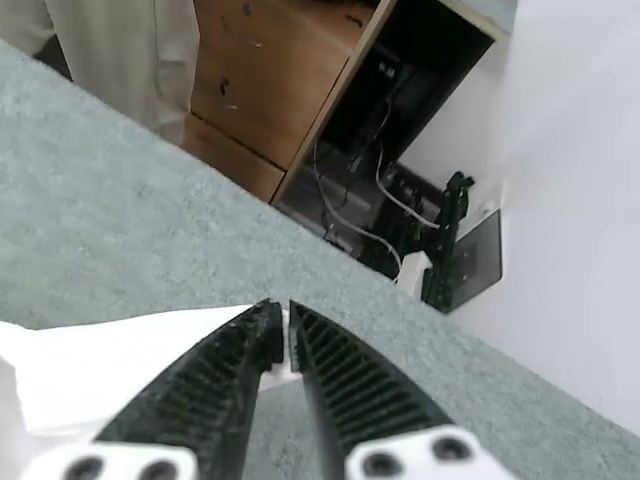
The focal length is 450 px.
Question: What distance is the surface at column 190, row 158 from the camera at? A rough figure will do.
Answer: About 47 centimetres

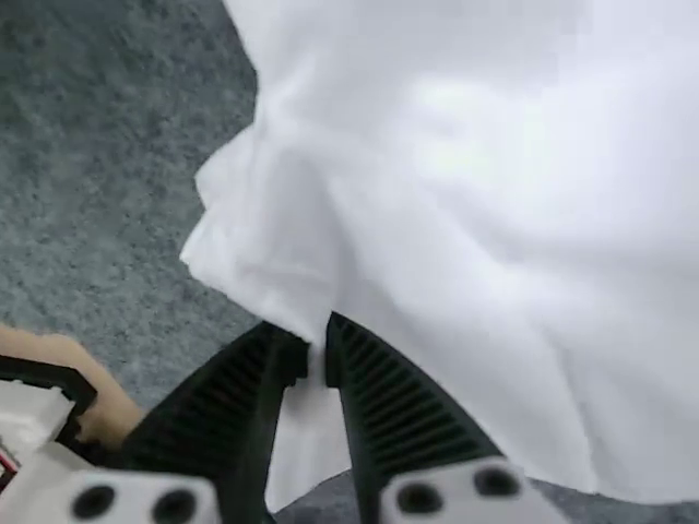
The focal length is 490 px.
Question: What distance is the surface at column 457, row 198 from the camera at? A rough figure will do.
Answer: About 11 centimetres

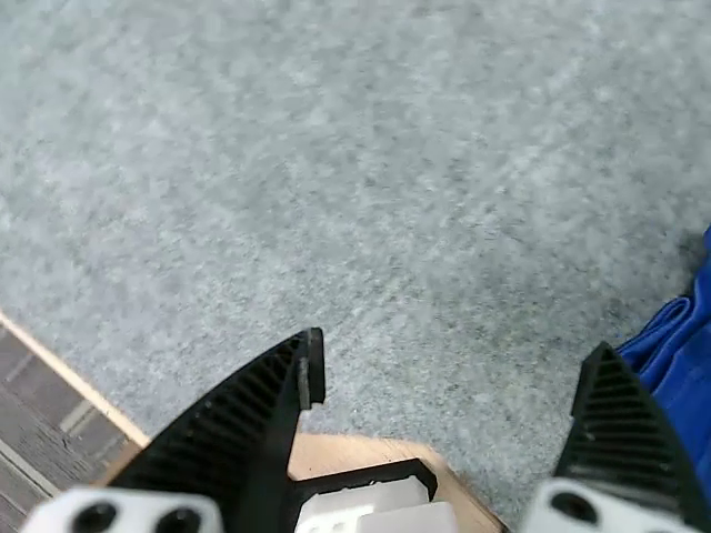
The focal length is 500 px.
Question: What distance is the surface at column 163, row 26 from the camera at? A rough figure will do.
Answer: About 19 centimetres

